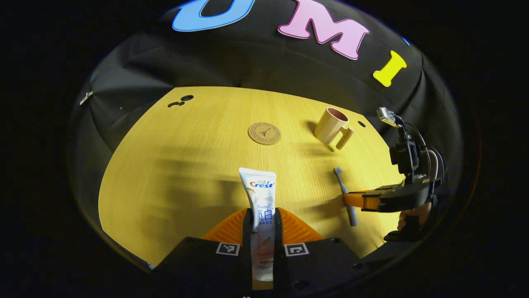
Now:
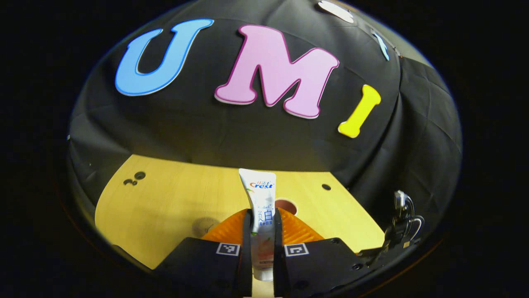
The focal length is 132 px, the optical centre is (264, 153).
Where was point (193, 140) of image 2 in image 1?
[251, 63]
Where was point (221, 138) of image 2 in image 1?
[278, 62]
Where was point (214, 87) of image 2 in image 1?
[277, 25]
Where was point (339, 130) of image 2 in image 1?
[374, 75]
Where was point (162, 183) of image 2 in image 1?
[214, 101]
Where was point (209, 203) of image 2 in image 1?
[266, 114]
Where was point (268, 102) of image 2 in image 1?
[319, 40]
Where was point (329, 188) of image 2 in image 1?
[364, 125]
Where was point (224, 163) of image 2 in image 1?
[275, 88]
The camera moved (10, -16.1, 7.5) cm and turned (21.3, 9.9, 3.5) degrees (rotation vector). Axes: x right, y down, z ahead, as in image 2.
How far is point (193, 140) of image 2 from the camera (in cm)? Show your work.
In image 1: (251, 63)
Lens distortion: too large to triangulate
Depth ≈ 41.6 cm
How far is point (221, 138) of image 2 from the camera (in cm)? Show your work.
In image 1: (278, 62)
Lens distortion: too large to triangulate
Depth ≈ 43.3 cm
